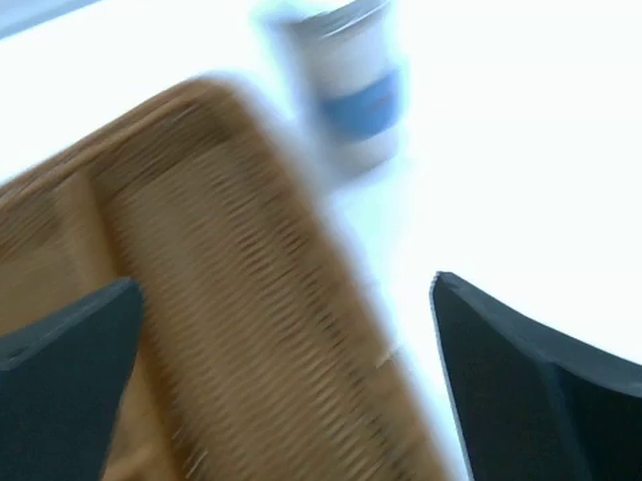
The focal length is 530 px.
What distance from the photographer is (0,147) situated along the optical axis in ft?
1.363

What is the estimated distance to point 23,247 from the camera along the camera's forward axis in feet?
1.198

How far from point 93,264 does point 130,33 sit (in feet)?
0.655

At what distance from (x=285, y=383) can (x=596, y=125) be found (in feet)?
0.791

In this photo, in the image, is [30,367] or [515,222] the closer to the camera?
[30,367]

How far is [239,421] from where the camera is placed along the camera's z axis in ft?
0.994

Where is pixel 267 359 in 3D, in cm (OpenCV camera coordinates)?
(-3.1, 6.9, 31.1)

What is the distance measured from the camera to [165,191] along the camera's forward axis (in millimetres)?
352

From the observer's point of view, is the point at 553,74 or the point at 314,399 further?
the point at 553,74

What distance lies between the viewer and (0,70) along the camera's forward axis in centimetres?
44.1

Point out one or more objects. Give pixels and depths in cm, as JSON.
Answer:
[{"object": "silver-lidded blue-label jar", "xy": [343, 66], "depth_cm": 24.6}]

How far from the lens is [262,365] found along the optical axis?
311 mm

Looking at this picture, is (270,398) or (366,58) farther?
(270,398)

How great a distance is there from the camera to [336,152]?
33.4 centimetres

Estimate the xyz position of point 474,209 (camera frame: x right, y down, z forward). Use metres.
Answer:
(0.092, -0.019, 0.323)

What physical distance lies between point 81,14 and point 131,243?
0.771 ft

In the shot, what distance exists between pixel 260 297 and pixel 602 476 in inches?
10.35

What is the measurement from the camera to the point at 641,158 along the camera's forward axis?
311 millimetres
